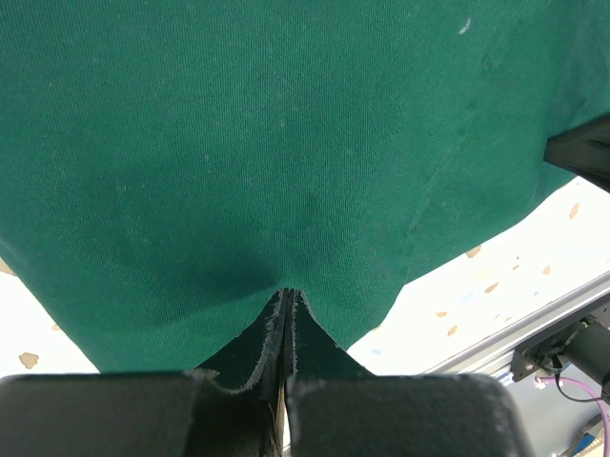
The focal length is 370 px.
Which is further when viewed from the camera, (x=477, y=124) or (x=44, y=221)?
(x=477, y=124)

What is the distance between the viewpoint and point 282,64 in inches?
5.17

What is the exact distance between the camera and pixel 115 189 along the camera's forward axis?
0.130 m

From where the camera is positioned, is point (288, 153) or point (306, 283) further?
point (306, 283)

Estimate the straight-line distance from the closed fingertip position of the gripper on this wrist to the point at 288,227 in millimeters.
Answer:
30

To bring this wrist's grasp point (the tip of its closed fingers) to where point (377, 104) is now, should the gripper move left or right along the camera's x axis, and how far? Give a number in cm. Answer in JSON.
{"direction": "right", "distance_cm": 3.6}

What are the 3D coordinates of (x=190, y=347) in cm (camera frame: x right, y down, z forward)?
(-5.7, 5.4, 17.3)

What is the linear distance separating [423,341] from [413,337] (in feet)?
0.063

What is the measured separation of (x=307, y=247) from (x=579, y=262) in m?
0.401

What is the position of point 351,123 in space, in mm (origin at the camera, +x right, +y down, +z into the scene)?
(16, -44, 152)

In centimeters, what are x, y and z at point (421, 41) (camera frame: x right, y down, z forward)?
(4.5, -7.7, 14.9)

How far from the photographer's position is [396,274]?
20.8 cm

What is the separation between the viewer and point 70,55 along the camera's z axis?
107 millimetres

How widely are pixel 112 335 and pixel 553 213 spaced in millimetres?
372

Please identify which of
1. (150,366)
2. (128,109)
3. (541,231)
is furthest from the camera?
(541,231)

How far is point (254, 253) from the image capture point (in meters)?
0.163

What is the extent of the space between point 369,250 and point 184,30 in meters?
0.121

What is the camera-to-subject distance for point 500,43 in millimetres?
176

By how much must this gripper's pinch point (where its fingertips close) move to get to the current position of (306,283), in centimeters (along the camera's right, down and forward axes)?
(0.6, 0.0, 2.9)

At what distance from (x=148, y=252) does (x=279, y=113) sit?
0.242 ft

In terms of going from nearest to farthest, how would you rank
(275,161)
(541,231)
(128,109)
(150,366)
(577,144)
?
1. (128,109)
2. (275,161)
3. (150,366)
4. (577,144)
5. (541,231)

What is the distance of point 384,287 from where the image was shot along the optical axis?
204mm

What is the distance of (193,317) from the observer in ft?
0.548

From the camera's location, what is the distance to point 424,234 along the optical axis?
8.42 inches

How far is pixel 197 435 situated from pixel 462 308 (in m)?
0.370

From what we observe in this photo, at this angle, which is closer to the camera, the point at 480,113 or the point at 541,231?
the point at 480,113

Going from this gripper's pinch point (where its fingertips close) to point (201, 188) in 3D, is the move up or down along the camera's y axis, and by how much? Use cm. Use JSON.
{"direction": "up", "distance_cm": 4.1}
